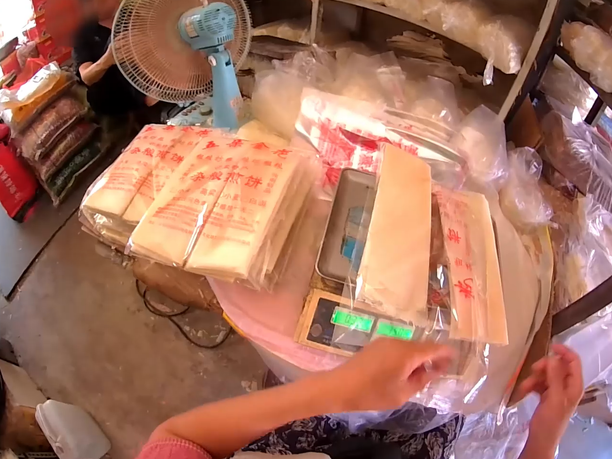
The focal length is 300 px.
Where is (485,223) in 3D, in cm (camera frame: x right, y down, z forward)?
(34.2, -1.6, 48.7)

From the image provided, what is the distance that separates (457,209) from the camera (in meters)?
0.500

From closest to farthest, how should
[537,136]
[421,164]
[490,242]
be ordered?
[490,242] → [421,164] → [537,136]

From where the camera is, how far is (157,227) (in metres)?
0.429

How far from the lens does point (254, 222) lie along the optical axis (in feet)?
1.408

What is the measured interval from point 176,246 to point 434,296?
15.53 inches

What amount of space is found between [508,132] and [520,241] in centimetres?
74.7

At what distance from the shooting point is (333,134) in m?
0.702

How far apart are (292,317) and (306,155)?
1.053ft

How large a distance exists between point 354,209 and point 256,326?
262 millimetres

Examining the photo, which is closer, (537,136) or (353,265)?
(353,265)

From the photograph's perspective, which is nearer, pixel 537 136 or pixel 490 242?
pixel 490 242

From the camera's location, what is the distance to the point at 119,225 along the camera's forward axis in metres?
0.597

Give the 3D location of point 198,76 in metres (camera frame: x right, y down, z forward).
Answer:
(-0.297, -0.437, 0.713)

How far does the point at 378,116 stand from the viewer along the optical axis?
2.316 ft

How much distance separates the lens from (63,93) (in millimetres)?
1009

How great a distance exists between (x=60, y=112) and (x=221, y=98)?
1.096 m

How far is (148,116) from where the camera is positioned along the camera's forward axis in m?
1.430

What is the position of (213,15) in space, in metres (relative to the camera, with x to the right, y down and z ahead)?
(-0.204, -0.492, 0.517)

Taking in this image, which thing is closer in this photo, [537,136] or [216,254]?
[216,254]

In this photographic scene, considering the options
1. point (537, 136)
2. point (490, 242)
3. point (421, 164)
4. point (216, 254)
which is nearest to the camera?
point (216, 254)

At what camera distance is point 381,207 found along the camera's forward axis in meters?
0.461

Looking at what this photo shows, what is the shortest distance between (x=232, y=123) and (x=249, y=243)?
47.8 centimetres
